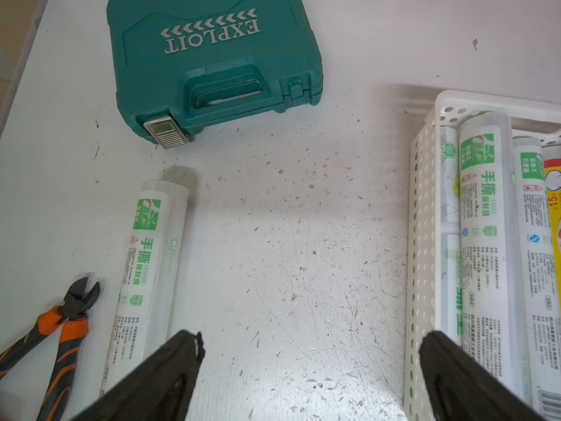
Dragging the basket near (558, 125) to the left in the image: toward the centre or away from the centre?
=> toward the centre
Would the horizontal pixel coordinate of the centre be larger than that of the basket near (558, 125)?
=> no
